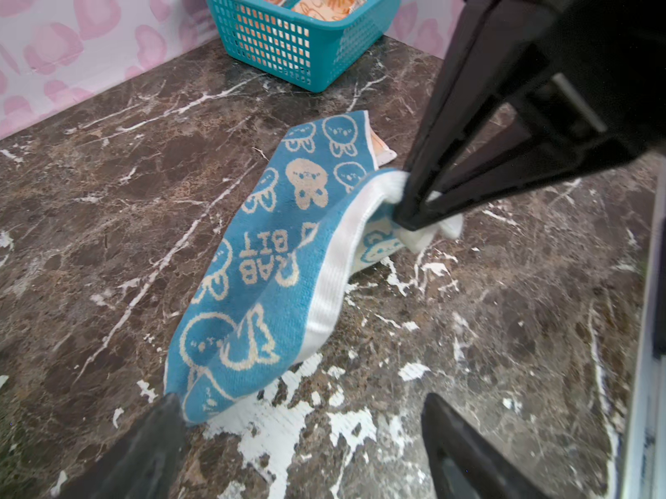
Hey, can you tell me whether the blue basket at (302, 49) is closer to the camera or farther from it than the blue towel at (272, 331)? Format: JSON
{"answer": "farther"}
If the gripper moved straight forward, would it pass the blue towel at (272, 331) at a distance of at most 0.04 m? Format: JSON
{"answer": true}
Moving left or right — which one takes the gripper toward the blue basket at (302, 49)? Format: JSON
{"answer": "right"}
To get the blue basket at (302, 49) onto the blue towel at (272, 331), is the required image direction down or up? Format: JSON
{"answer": "down"}
